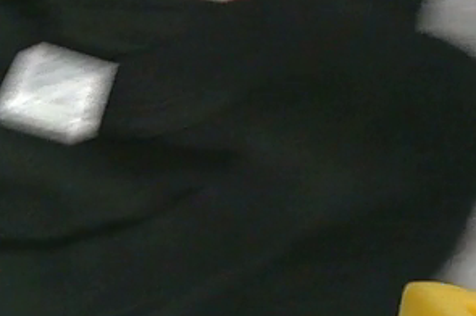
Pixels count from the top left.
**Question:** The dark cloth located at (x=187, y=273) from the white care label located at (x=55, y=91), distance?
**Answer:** about 67 mm

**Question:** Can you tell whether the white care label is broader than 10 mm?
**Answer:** yes

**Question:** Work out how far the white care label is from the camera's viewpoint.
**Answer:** about 194 mm

